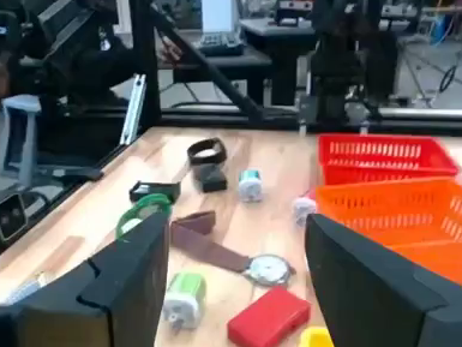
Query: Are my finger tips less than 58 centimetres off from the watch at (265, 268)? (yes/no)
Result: Yes
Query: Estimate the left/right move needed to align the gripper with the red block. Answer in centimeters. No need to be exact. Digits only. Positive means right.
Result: 5
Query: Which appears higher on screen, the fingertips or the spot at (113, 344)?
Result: The fingertips
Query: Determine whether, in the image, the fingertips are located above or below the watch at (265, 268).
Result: Above
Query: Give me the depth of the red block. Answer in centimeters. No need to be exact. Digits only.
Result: 30
